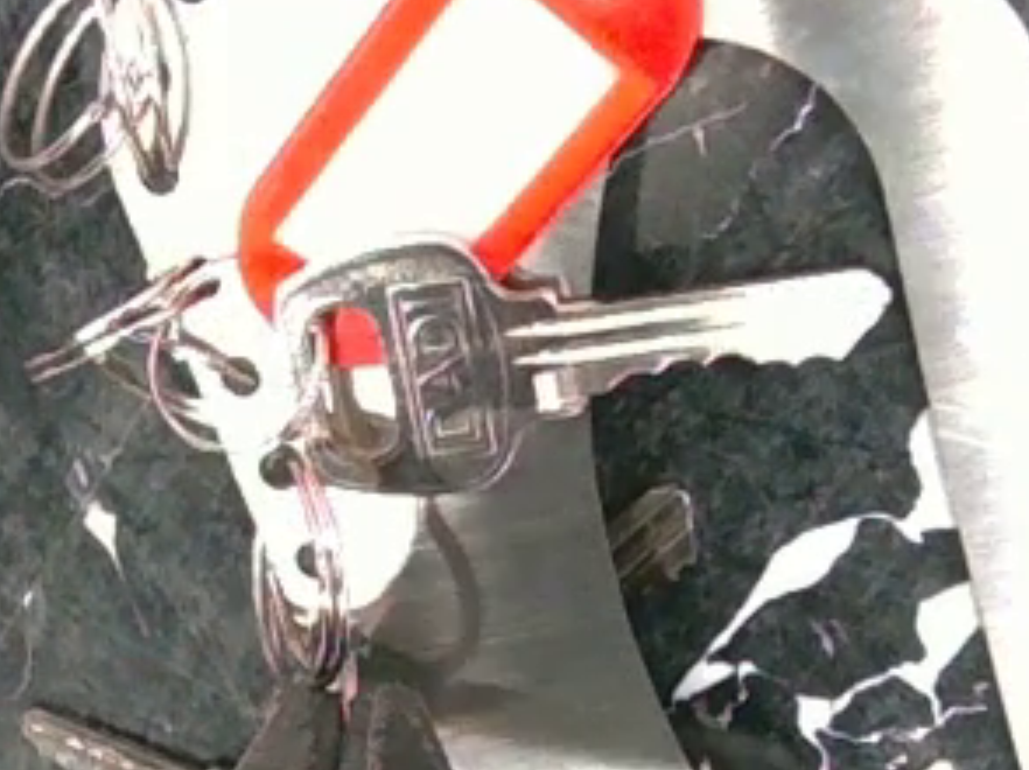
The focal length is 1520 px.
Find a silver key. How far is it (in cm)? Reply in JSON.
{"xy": [502, 358], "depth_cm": 13.6}
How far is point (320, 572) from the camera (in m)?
0.17
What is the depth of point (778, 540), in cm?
14.7
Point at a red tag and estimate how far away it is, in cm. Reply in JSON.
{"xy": [512, 68], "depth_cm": 12.4}
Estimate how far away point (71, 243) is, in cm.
16.5
